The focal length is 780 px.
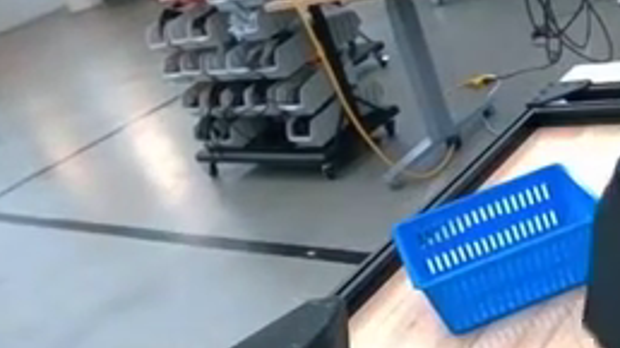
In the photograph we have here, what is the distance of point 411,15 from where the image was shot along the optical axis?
9.862ft

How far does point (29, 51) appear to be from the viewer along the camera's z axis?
6.252m

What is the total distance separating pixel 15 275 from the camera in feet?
11.942

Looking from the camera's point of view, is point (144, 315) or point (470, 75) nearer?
point (144, 315)

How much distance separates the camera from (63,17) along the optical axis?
20.252ft

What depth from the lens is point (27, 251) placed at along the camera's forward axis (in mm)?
3874

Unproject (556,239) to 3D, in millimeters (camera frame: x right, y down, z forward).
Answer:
(175, 46, 535)

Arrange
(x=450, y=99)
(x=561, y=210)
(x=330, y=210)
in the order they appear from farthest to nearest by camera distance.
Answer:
(x=450, y=99) → (x=330, y=210) → (x=561, y=210)

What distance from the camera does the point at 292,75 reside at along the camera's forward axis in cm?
320.8

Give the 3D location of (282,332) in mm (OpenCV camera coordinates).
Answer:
(-3, 19, 95)

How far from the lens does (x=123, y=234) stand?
3.631 meters

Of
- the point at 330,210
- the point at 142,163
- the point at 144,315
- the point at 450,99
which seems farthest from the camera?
the point at 142,163

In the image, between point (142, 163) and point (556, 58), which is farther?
point (142, 163)

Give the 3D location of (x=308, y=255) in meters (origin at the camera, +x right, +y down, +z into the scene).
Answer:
(0.005, 0.284, 2.747)

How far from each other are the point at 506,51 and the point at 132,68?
2.887m

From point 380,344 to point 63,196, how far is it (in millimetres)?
4102

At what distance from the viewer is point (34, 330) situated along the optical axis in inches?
119.90

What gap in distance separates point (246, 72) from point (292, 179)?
19.93 inches

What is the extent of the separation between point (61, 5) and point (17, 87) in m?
0.668

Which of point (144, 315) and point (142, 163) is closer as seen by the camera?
point (144, 315)

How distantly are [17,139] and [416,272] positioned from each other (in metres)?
5.212

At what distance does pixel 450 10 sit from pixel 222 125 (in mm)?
2032

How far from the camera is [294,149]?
3409 millimetres
